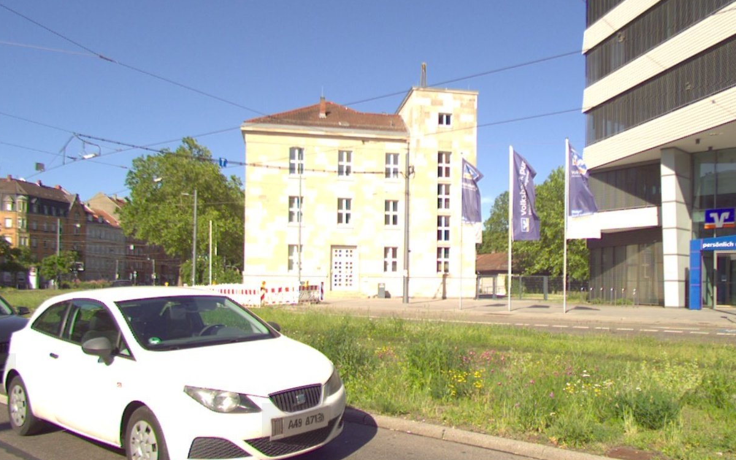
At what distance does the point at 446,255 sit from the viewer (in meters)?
46.0

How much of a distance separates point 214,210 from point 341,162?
2759cm

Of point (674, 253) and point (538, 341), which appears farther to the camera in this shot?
point (674, 253)

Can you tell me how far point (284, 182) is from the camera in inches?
1810

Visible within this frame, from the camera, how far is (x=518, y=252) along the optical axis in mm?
68389

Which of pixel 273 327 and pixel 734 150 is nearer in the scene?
pixel 273 327

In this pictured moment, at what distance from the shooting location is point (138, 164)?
72.6 metres

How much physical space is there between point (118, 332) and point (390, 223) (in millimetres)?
42167

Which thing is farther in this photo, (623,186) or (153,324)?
(623,186)

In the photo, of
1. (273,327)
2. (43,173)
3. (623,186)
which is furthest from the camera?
(623,186)

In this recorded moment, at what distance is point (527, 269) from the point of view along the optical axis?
7322 cm

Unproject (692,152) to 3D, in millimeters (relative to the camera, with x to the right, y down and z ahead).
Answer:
(17452, -4064, 32215)

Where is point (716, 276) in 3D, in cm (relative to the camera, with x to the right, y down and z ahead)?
(1838, 236, 3111)

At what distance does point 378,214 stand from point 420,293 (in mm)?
6707

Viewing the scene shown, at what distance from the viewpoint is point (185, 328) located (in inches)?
236

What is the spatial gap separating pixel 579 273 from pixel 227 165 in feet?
174

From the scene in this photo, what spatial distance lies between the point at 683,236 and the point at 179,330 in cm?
3155

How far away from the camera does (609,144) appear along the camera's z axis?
1396 inches

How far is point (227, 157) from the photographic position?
76.5 ft

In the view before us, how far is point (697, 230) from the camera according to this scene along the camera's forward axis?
1260 inches

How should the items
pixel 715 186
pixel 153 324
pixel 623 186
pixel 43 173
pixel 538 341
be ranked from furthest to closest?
pixel 623 186, pixel 715 186, pixel 43 173, pixel 538 341, pixel 153 324

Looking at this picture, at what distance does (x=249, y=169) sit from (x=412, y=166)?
11.9m

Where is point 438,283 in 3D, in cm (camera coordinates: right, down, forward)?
(532, 393, 4541)
